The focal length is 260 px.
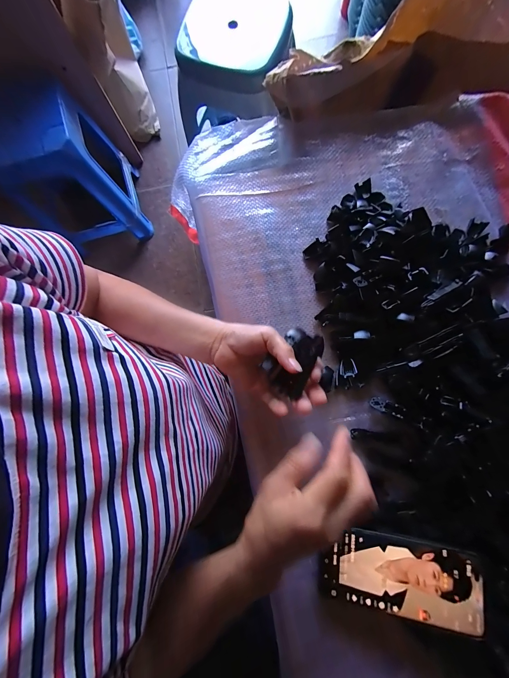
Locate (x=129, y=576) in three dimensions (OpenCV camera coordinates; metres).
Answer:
(-0.083, 0.157, 0.173)

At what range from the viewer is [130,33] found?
1.180m

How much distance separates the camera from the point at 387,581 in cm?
28.5

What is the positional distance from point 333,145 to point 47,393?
17.19 inches

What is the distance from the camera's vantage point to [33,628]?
0.439 feet

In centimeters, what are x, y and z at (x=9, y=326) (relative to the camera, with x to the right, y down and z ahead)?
(-14.8, -0.8, 15.8)

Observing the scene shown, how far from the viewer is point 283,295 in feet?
1.149

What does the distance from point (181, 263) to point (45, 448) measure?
1.090m

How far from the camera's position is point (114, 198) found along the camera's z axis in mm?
934

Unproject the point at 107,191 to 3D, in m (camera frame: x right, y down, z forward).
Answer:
(-0.504, -0.507, 0.897)

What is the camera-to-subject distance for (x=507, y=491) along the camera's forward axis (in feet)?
0.885

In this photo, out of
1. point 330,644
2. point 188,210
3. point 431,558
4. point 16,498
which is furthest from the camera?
point 188,210

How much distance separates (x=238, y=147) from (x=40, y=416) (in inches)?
15.90

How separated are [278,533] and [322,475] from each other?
58mm

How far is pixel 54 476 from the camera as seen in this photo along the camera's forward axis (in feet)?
0.519

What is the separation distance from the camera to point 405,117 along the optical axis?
36.7 cm

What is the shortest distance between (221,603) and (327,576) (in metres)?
0.132

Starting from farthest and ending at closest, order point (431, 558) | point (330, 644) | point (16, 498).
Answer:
point (330, 644)
point (431, 558)
point (16, 498)

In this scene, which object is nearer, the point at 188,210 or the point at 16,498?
the point at 16,498

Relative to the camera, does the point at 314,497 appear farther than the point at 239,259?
No

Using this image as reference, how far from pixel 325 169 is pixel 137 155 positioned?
1.231 meters

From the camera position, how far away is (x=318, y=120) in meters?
0.360

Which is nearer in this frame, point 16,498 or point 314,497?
point 16,498
